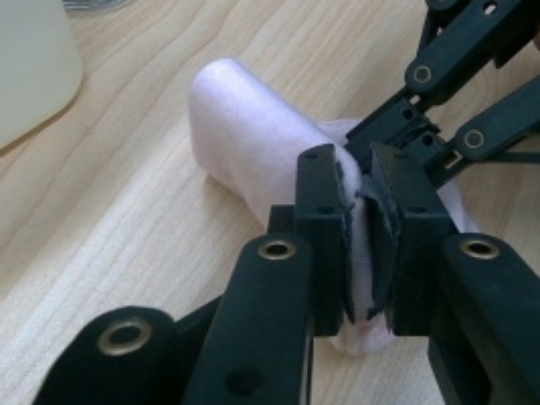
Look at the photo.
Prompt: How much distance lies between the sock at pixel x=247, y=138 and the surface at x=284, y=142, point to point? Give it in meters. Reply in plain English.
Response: From the sock at pixel x=247, y=138 to the surface at x=284, y=142 it is 0.009 m.

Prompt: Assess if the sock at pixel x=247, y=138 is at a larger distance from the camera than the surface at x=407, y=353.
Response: no

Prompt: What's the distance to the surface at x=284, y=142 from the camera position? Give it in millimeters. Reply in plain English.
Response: The camera is separated from the surface at x=284, y=142 by 98 mm.

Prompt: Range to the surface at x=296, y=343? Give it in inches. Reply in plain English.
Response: The distance between the lens and the surface at x=296, y=343 is 2.0 in.

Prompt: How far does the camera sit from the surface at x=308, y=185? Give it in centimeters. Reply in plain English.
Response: From where the picture was taken, the surface at x=308, y=185 is about 7.8 cm away.

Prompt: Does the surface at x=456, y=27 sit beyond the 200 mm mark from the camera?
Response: no

